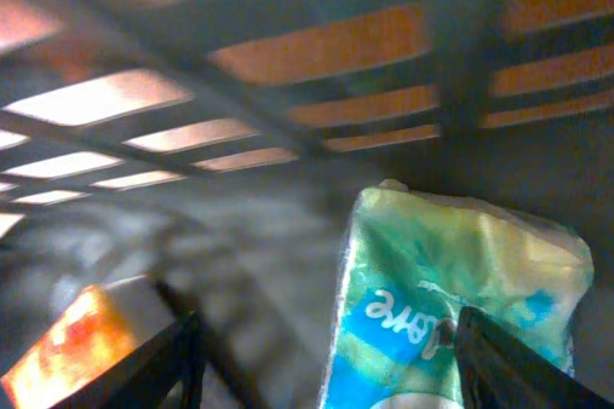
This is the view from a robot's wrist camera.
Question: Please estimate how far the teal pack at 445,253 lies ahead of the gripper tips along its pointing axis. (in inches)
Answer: About 0.3in.

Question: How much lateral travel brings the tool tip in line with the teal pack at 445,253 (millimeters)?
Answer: 27mm right.

